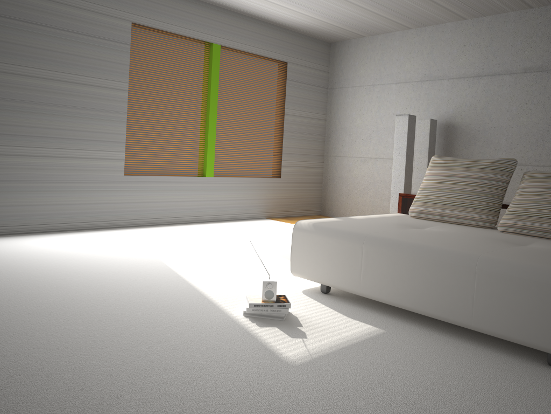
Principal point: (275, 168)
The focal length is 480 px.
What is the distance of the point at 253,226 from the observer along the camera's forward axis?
22.5 feet

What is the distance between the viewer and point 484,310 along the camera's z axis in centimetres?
265

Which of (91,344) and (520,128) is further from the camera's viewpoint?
(520,128)

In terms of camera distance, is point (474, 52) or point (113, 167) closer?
point (113, 167)

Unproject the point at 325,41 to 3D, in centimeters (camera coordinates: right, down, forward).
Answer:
(91, -229, 857)

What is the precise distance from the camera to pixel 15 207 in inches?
204

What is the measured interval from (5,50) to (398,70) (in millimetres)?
5504

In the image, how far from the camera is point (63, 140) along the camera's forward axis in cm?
549

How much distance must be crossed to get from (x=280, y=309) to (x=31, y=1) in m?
4.40

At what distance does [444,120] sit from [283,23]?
2.93 metres

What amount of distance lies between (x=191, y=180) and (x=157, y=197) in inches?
22.3

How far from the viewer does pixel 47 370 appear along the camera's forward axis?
2.12 metres

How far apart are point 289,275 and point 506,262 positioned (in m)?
1.92

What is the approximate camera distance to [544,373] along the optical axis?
2395 millimetres

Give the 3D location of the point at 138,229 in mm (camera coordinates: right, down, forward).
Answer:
(-1725, 764, 5967)

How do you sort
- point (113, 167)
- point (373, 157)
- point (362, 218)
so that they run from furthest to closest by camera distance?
point (373, 157) > point (113, 167) > point (362, 218)

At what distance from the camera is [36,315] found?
279 cm

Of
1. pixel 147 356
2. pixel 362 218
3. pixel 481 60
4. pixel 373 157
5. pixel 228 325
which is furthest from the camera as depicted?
pixel 373 157

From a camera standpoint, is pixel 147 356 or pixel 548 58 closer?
pixel 147 356

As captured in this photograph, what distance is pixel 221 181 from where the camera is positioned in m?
7.12

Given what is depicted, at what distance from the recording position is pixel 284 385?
2110 mm

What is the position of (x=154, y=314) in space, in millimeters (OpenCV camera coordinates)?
(-745, 893, 2932)

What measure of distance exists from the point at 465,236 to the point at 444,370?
1.26 meters
